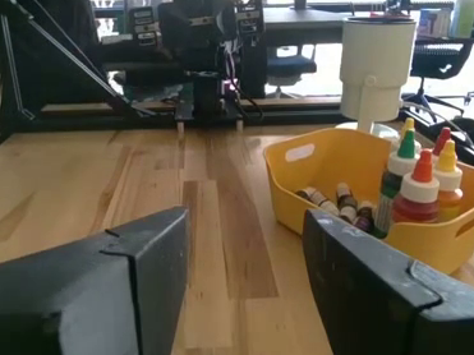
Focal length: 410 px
fingertips to the red-labelled bottle located at (x=415, y=208) along approach axis ... 19 cm
the red-labelled bottle located at (x=415, y=208) sideways distance from gripper ... right by 15 cm
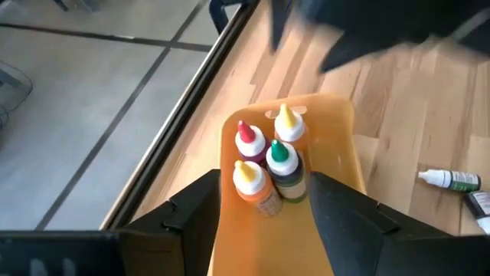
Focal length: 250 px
fingertips to the white cap located at (x=249, y=186) along approach axis ... 10 cm
